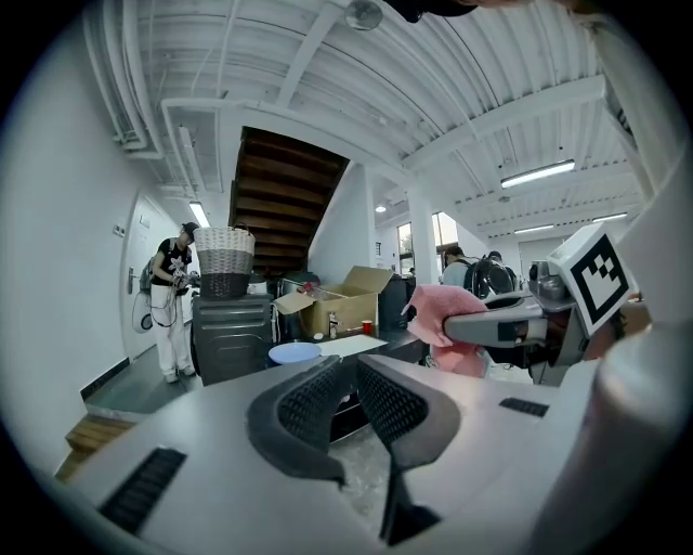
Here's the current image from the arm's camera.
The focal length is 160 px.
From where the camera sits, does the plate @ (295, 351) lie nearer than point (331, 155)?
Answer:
Yep.
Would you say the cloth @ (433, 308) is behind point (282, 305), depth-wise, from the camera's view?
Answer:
Nope.
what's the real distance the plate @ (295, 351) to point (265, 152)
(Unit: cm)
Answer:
199.1 centimetres.
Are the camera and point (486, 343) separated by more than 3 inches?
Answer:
Yep.
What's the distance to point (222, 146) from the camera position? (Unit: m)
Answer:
1.175 metres.
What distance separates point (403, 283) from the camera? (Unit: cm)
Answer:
211.0 centimetres.
